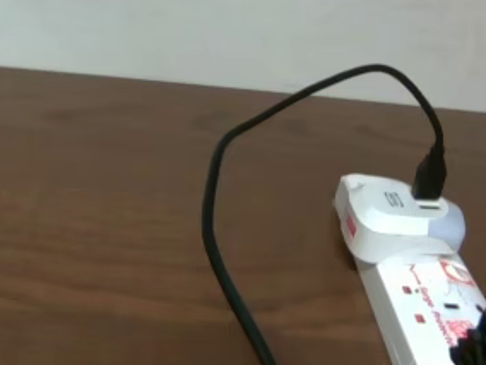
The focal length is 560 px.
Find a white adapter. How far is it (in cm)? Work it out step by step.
Pixel: (401, 230)
Opposite edges: (378, 323), (476, 286)
Size in pixels = √((476 - 378)² + (323 - 286)²) = 105 px
Physical size ≈ 6.3 cm
Depth = focal length · physical size / size in pixels = 560 · 6.3 / 105 = 33.6 cm
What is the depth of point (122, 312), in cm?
32.1
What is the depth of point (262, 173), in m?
0.464
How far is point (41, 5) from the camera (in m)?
0.571
